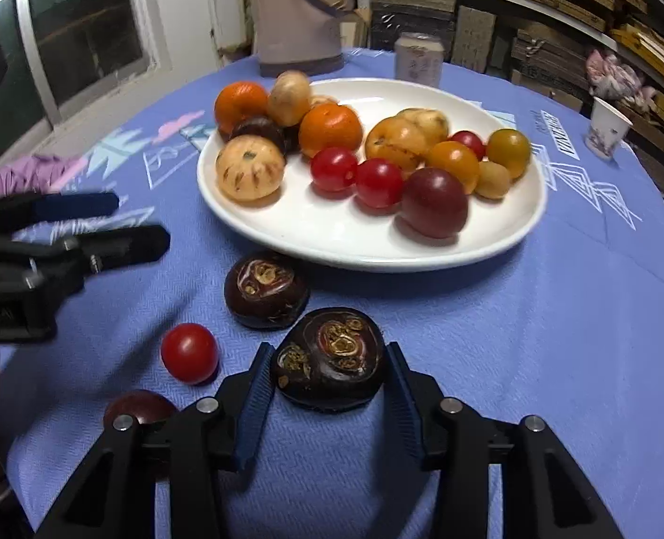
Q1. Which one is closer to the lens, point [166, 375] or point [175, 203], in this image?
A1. Point [166, 375].

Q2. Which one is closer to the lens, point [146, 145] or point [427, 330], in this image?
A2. Point [427, 330].

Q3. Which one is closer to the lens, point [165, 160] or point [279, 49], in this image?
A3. Point [165, 160].

